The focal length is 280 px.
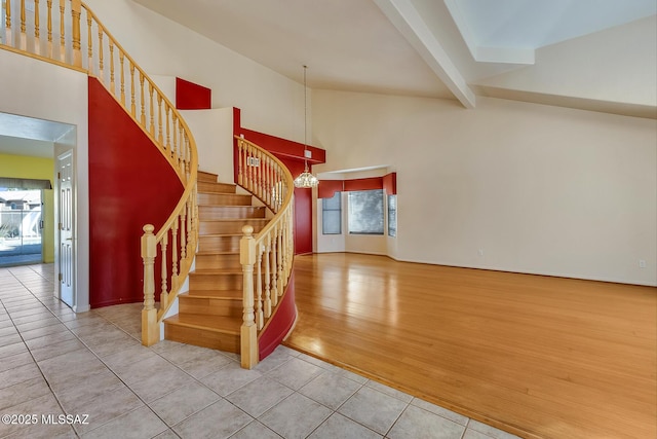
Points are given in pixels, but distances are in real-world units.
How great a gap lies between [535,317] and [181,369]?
151 inches

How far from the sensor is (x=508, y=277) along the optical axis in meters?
5.46

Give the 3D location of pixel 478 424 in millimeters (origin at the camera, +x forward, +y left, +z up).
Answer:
(1678, -899, -1221)

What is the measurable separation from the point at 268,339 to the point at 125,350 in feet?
4.20

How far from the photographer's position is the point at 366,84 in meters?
6.92

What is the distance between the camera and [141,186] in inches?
156

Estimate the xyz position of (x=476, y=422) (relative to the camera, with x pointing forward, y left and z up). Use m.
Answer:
(1.69, -0.89, -1.22)

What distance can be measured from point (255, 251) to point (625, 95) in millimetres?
5617

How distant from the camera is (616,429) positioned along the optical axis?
5.41ft

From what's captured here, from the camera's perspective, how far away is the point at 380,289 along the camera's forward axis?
4.61 meters

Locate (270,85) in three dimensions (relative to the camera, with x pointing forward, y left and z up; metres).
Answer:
(7.86, 1.62, 3.74)

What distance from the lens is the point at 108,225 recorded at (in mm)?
3762

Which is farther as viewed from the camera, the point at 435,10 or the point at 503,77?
the point at 503,77

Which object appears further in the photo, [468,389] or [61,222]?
[61,222]

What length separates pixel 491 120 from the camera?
5906mm

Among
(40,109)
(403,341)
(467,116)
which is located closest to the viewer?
(403,341)

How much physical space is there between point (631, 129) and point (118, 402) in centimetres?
755

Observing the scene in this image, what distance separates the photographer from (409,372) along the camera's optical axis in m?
2.20

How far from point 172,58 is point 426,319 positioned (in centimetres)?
690

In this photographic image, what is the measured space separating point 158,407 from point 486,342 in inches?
109

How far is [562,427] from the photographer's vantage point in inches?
65.1

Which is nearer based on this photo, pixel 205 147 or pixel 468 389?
pixel 468 389

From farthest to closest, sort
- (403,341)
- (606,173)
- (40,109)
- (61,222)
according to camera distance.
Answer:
(606,173) → (61,222) → (40,109) → (403,341)
